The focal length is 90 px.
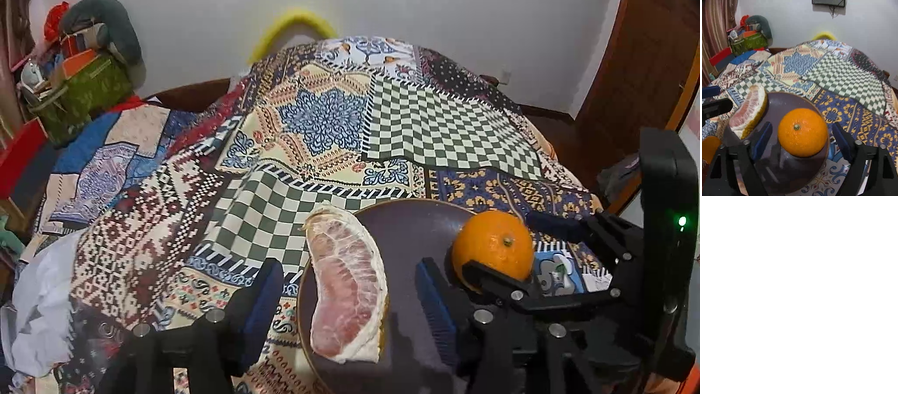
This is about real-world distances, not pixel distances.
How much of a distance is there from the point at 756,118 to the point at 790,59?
0.864 ft

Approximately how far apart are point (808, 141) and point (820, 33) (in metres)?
1.306

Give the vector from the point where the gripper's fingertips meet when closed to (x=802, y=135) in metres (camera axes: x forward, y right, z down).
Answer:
(-0.028, 0.000, 0.003)

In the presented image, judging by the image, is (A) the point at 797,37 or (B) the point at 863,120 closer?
(B) the point at 863,120

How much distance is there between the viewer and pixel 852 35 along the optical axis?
840 mm

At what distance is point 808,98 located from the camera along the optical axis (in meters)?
0.216

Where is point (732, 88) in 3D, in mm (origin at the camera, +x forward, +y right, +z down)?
(210, -187, -28)

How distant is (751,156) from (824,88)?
0.221 m

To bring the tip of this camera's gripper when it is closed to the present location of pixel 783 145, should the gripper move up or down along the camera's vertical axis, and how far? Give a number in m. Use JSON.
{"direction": "down", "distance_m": 0.021}

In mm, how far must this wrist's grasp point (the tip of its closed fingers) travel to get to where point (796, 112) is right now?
24

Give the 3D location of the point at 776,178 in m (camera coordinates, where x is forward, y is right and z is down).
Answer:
(0.093, -0.034, 0.115)

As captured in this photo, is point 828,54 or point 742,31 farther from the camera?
point 742,31

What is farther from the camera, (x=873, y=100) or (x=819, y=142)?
(x=873, y=100)

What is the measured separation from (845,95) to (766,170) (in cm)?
23.1

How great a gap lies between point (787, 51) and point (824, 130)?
0.334 metres

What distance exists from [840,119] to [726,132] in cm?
22.8

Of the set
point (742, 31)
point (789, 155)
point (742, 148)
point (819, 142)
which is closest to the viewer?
point (742, 148)

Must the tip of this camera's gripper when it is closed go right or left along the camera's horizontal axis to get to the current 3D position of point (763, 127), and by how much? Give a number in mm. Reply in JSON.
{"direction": "left", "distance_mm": 45}

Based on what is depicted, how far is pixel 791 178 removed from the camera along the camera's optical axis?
9.2cm

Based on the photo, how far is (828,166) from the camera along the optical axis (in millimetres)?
107

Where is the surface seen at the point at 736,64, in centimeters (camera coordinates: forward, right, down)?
(68.1, -59.6, -31.2)

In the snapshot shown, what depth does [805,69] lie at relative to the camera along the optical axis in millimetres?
293

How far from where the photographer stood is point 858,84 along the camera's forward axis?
239 millimetres

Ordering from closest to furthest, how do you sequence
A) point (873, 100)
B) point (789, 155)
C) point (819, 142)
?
point (819, 142)
point (789, 155)
point (873, 100)

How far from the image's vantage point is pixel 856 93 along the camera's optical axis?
21.3 cm

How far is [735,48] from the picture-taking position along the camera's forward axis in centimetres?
111.6

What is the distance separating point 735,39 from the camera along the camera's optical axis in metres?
1.043
